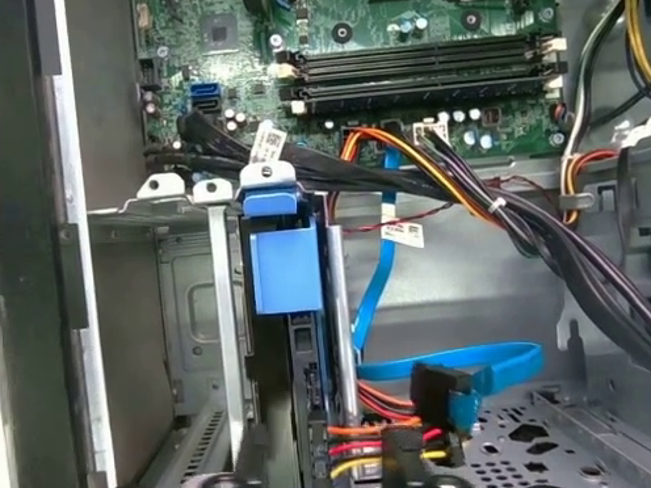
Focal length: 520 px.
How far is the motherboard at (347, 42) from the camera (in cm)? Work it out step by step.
Actual size ≈ 23.9 cm
Edge pixels: (137, 42), (561, 42)
Size in pixels = 561 − 137 = 424 px
Distance from the camera = focal length × actual size ÷ size in pixels = 520 × 23.9 ÷ 424 = 29.3 cm
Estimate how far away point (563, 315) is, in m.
0.264
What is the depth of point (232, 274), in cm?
17.2
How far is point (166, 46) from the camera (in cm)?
30.3
